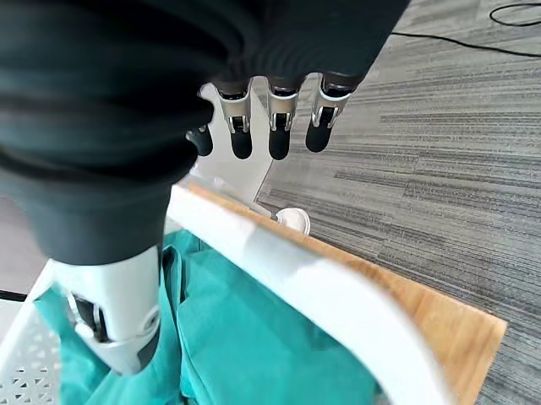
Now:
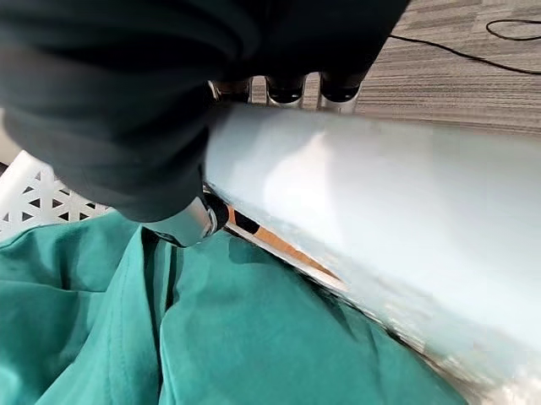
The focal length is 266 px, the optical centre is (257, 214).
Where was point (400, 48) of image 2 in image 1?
[406, 44]
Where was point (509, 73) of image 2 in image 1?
[519, 59]
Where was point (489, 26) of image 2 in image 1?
[493, 14]
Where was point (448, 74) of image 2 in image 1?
[456, 66]
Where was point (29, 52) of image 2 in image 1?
on the gripper
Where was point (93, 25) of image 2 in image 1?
on the gripper
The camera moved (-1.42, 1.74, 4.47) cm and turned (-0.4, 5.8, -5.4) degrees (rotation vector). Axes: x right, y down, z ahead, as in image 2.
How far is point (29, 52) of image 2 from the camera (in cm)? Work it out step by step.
In image 1: it moves with the camera, so can't triangulate
Depth ≈ 3.7 cm
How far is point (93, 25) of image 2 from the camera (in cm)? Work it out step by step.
In image 1: it moves with the camera, so can't triangulate
Depth ≈ 3.7 cm
